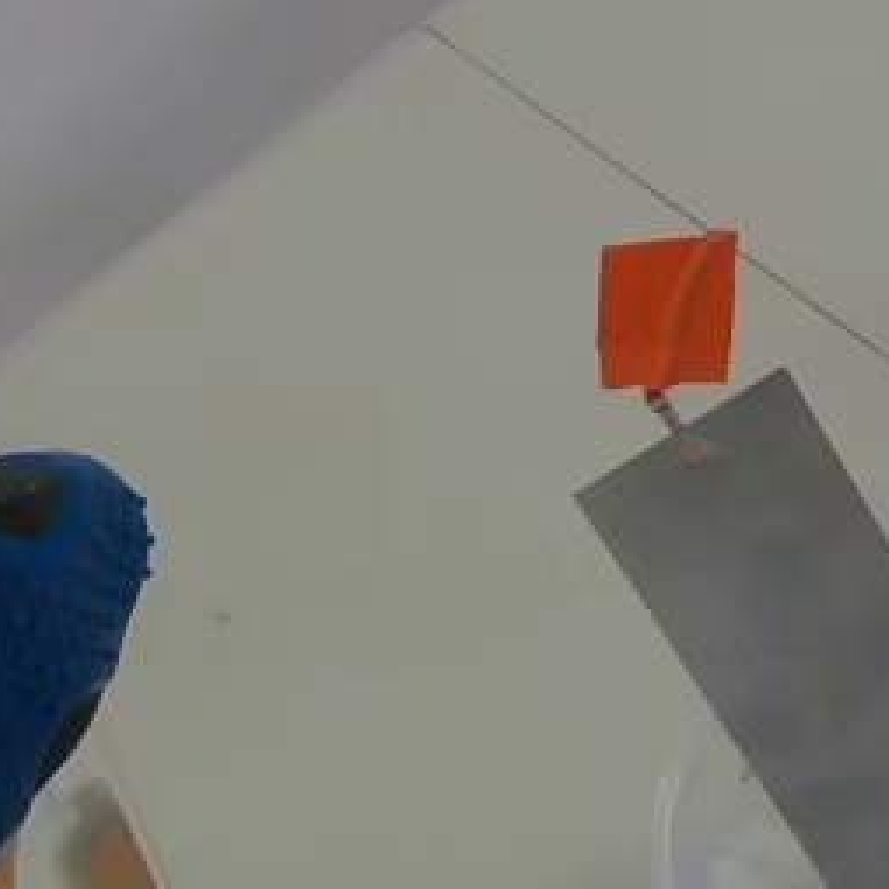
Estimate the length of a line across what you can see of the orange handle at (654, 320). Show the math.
True size ≈ 2.1 cm
Edges: (600, 320), (733, 320)
Size in pixels = 733 - 600 = 133 px
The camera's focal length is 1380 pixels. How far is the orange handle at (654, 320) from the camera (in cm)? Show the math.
Depth = focal length × true size / size in pixels = 1380 × 2.1 / 133 = 21.8 cm
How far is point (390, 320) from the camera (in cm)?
48.2
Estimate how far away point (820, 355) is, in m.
0.401
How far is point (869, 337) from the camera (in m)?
0.398
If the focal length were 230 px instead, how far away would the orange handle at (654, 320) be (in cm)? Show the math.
Depth = focal length × true size / size in pixels = 230 × 2.1 / 133 = 3.6 cm
